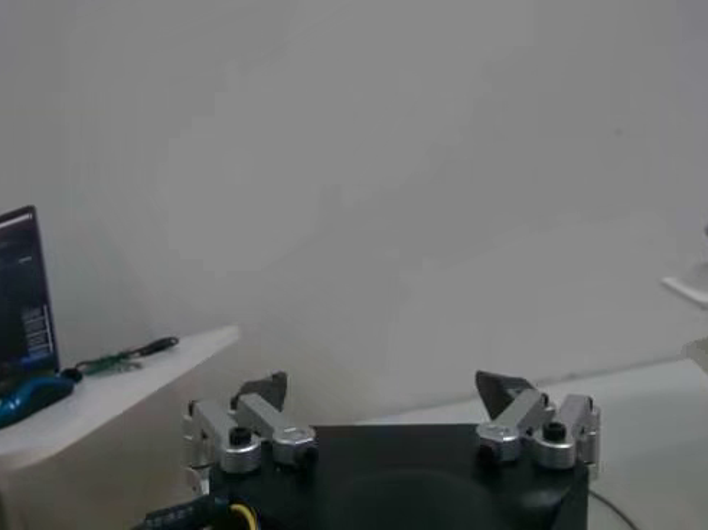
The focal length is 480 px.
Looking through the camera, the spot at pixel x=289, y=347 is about 76.7 cm away.
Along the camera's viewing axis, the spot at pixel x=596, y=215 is 64.0 cm out.
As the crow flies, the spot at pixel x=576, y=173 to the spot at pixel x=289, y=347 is 49.8 cm.
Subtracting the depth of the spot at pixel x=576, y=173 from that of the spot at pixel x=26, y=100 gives 17.6 cm.
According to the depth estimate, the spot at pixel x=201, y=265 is 78.3 cm from the camera.
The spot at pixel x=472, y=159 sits 66.5 cm from the camera.
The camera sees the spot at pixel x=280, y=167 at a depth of 72.8 cm.
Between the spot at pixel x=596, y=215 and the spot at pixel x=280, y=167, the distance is 45.9 cm.
